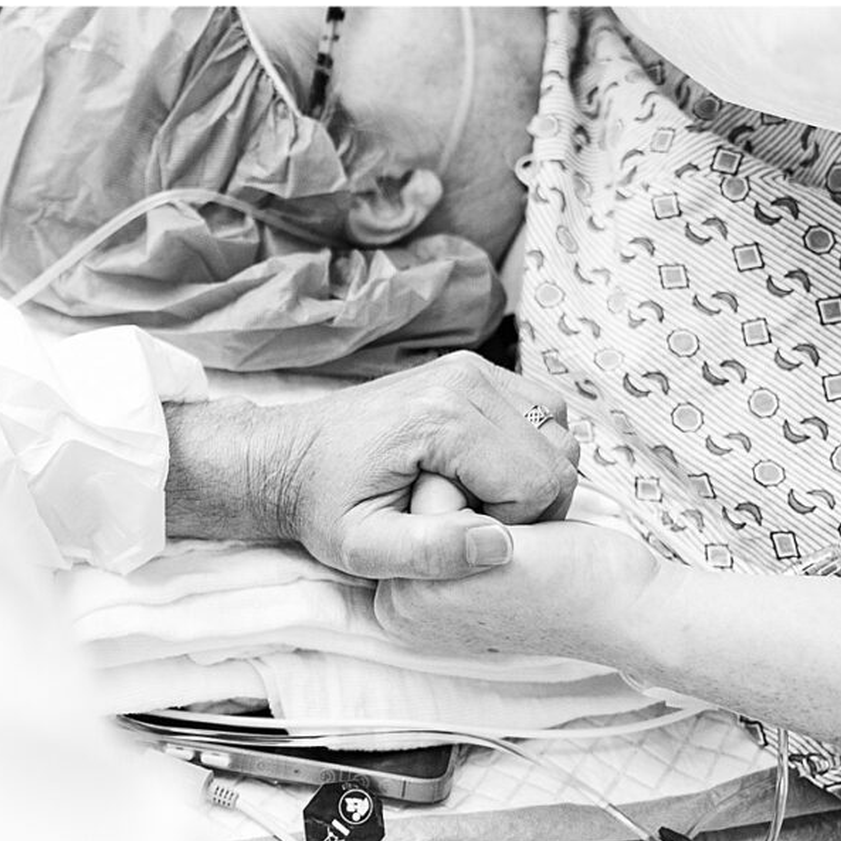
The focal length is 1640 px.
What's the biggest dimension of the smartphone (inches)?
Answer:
5.4
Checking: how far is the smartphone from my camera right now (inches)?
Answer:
26.4
